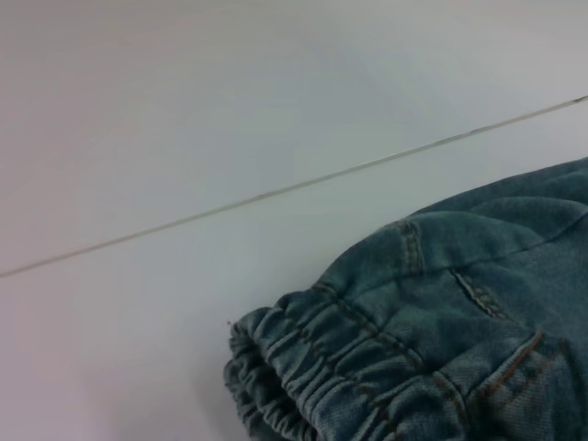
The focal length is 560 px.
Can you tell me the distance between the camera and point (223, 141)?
0.412 metres

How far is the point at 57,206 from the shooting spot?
1.150 ft

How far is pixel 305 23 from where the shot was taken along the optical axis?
591 millimetres

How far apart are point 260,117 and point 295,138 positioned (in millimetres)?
41

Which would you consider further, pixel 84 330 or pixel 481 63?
pixel 481 63

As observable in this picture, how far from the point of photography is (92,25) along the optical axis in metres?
0.578

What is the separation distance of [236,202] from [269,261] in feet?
0.191

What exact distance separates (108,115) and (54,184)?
0.092 meters

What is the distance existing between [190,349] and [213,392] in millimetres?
27

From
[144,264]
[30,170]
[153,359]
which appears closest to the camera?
[153,359]

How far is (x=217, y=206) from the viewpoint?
1.159ft

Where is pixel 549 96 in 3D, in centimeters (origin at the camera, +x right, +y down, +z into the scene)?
(22.1, -10.8, 47.7)

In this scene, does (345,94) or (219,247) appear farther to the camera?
(345,94)

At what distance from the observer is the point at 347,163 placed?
392 millimetres

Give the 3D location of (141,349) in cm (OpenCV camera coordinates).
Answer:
(-7.0, 6.0, 26.8)

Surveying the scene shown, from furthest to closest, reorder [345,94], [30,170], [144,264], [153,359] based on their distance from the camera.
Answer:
[345,94] > [30,170] > [144,264] > [153,359]

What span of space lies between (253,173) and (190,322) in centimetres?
13.3

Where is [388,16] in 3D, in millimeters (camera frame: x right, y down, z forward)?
(109, -225, 612)

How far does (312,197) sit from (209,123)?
0.120m

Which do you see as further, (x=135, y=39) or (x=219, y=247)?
(x=135, y=39)

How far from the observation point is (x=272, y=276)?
1.004ft

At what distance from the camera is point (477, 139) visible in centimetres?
42.1

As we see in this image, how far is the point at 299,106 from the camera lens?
1.492 feet
